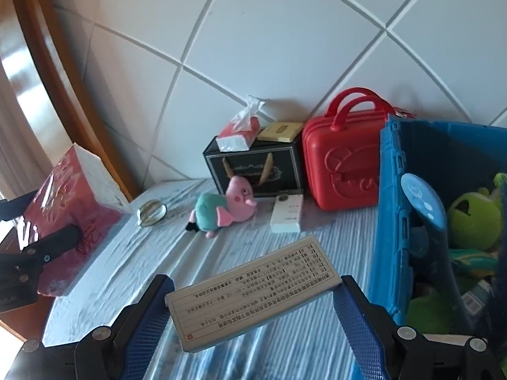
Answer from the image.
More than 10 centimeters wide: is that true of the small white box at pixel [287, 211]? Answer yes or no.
no

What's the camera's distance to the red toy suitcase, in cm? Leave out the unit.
55.8

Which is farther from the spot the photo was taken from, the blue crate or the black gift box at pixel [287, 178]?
black gift box

